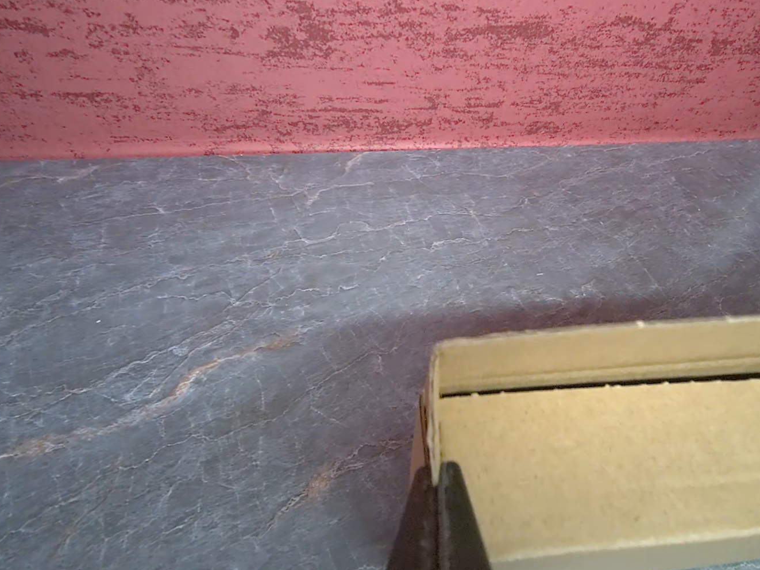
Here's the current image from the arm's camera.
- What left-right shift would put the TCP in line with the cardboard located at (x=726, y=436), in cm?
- 11.1 cm right
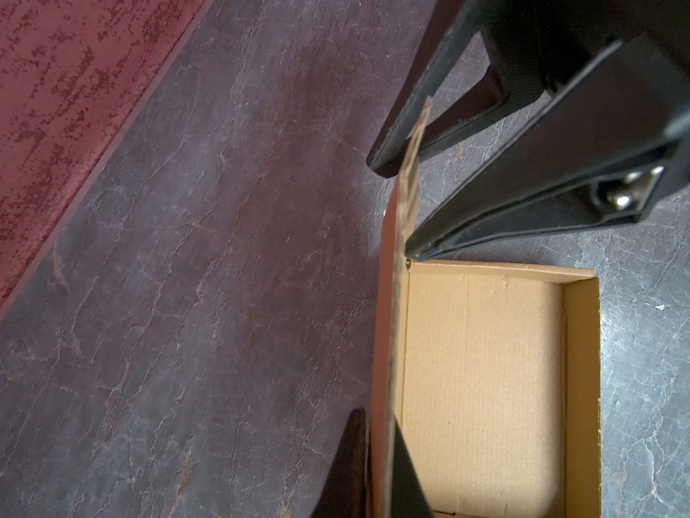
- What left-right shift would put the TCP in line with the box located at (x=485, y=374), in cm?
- 10.1 cm right
